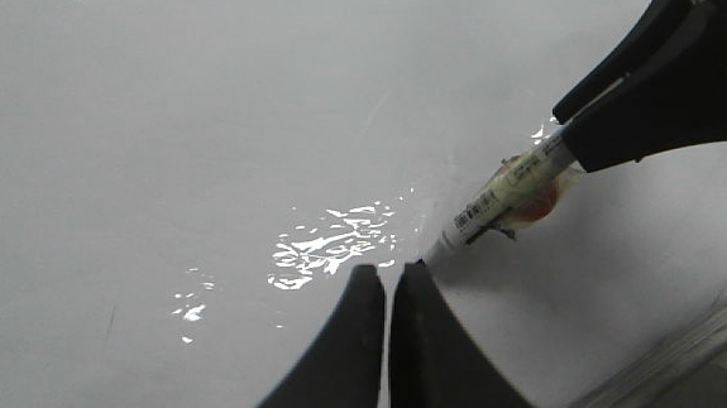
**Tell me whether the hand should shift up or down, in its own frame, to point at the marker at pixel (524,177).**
Move down.

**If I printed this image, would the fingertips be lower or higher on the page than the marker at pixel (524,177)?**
In the image, the fingertips appear lower than the marker at pixel (524,177).

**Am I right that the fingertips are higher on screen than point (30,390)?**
Yes.

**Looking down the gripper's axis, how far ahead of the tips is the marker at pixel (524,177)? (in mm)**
141 mm more.

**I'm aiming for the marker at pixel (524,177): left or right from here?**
The marker at pixel (524,177)? right.

